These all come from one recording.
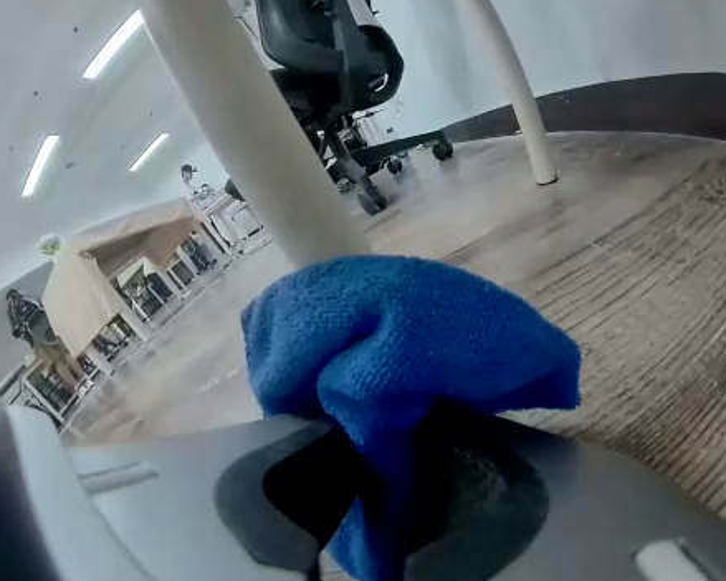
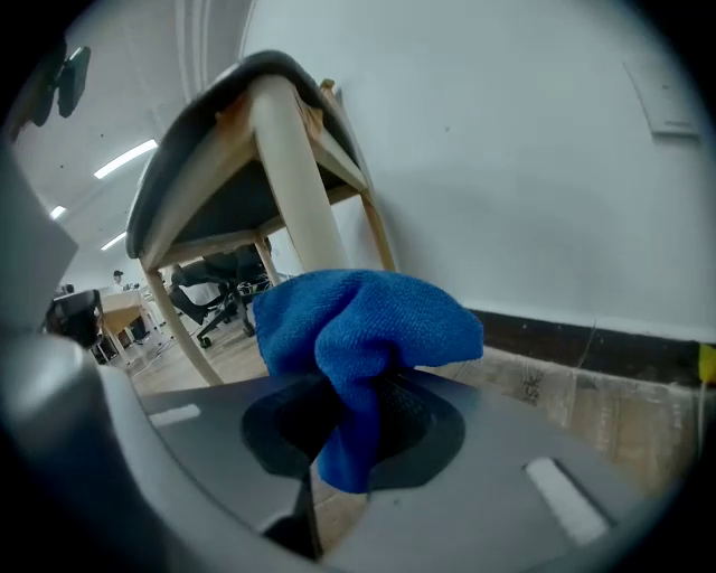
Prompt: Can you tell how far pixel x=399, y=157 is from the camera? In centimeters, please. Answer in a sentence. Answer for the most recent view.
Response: It's 26.6 centimeters away.

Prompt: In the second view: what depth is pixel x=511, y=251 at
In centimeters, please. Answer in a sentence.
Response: It's about 19.0 centimeters away.

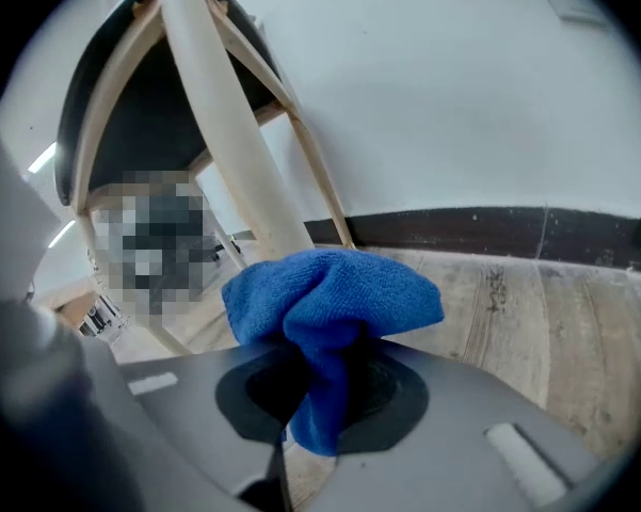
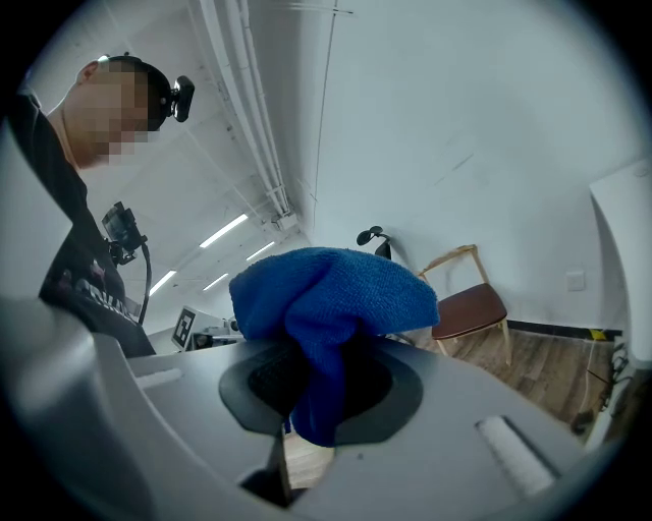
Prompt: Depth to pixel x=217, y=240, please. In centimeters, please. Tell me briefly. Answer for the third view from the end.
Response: Approximately 31.9 centimeters.

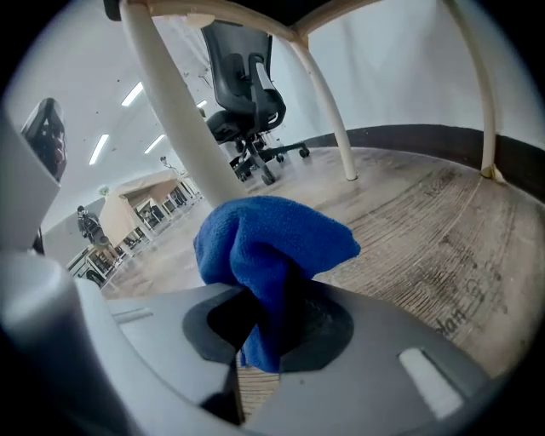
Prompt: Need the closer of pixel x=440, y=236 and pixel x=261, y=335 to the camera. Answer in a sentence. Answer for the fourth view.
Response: Pixel x=261, y=335 sits closer.

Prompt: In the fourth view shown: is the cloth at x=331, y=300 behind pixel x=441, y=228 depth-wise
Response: No.

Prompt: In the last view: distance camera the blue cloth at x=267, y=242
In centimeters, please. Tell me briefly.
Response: Somewhere near 7.6 centimeters.

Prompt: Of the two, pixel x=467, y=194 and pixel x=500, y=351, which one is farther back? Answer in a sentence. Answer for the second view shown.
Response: The more distant is pixel x=500, y=351.

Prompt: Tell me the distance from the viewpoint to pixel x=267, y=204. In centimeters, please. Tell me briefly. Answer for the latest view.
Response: About 8.1 centimeters.

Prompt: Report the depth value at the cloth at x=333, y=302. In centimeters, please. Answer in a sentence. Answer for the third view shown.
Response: I'd estimate 7.4 centimeters.

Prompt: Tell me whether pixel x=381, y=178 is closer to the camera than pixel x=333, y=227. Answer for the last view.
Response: No.

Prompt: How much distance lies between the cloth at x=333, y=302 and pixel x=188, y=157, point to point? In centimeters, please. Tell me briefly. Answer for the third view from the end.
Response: 48.4 centimeters

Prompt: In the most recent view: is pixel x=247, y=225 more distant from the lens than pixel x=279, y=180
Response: No.

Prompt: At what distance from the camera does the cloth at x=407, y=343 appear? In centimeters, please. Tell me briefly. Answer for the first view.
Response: Estimated at 7.4 centimeters.

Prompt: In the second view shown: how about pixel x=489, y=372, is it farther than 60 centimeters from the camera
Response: No.

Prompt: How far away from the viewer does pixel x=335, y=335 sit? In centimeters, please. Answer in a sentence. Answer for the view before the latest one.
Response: I'd estimate 7.8 centimeters.

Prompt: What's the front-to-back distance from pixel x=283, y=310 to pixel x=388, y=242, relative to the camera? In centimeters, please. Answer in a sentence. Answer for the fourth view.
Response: It's 114.2 centimeters deeper.

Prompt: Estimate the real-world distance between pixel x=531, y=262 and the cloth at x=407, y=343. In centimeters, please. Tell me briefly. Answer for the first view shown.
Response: 15.1 centimeters

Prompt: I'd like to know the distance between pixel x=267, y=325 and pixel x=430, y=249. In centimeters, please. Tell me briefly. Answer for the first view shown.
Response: Somewhere around 22.3 centimeters.

